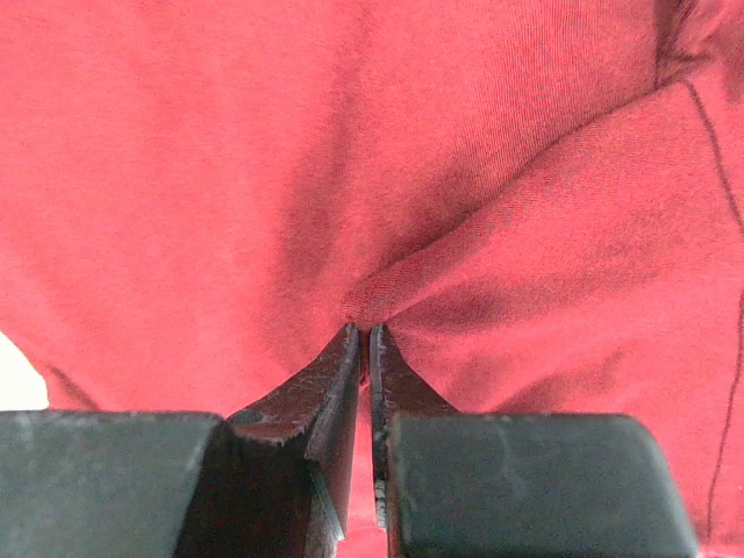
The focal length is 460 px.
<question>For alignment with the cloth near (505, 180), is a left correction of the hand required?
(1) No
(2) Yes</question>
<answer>1</answer>
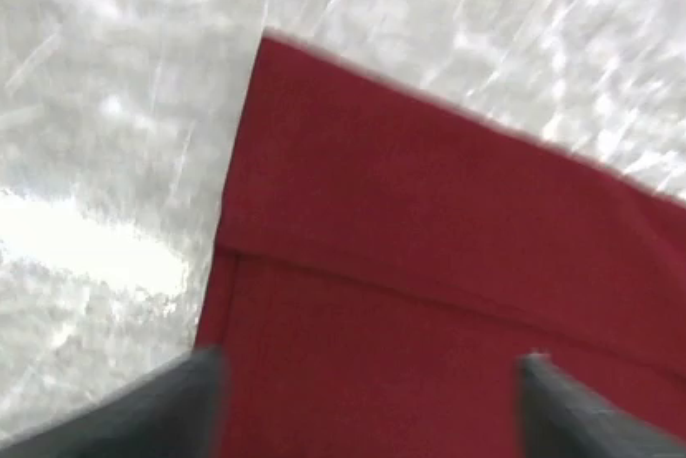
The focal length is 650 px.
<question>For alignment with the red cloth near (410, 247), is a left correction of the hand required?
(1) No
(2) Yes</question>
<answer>1</answer>
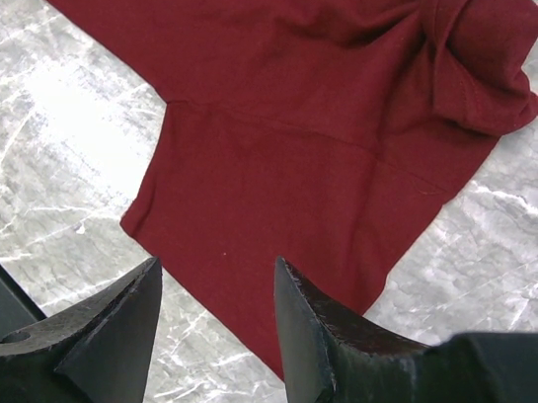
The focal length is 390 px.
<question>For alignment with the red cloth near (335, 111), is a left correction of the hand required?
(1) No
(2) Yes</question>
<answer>1</answer>
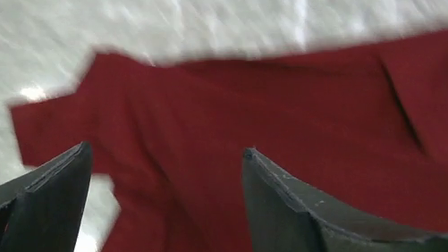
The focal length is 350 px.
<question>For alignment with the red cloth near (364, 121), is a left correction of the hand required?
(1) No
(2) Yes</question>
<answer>1</answer>
